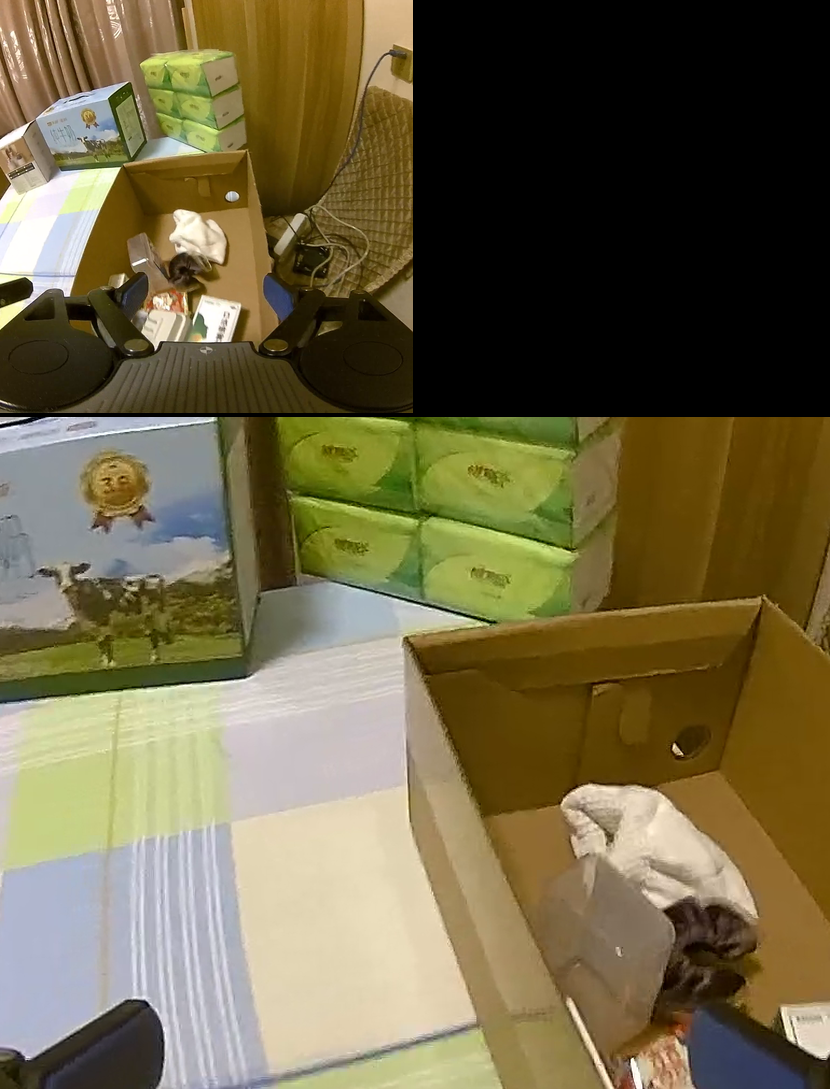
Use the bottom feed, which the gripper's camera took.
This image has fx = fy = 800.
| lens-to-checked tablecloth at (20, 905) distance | 16.5 in |
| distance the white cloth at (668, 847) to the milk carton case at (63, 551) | 16.7 in |
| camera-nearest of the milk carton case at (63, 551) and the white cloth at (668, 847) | the white cloth |
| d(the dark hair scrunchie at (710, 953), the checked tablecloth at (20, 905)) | 14.8 in |
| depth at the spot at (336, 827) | 18.4 in |
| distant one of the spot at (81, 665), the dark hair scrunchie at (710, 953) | the spot at (81, 665) |
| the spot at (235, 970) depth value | 15.3 in |
